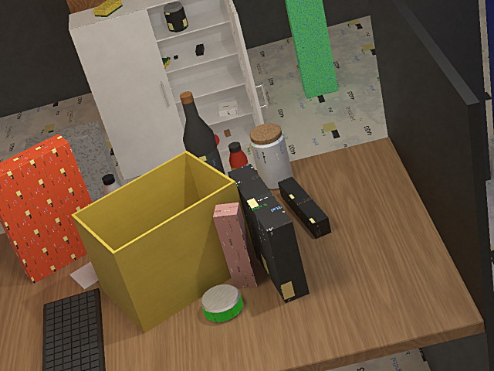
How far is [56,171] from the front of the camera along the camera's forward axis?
6.289 feet

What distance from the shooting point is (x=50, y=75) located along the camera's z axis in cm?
449.9

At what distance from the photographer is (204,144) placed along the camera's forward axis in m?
1.993

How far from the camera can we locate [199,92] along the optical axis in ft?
11.938

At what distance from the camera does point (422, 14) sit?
2.777m

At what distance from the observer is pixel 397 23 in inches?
66.71

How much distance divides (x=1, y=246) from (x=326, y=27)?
2.122 meters

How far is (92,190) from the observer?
3457 mm

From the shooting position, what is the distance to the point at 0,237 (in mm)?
2190

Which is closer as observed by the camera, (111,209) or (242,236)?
(242,236)

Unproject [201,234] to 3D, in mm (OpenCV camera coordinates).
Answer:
(-95, 103, 1758)

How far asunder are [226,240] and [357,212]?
36.6 centimetres

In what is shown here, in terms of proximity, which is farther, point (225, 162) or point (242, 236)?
point (225, 162)

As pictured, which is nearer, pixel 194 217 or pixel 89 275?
pixel 194 217

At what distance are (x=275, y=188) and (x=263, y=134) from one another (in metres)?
0.148

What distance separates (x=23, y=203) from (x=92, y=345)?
37.9cm

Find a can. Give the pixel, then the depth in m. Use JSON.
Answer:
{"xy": [221, 303], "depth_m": 1.736}

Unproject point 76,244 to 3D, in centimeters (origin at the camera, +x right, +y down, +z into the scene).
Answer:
(-41.1, 14.2, 201.8)
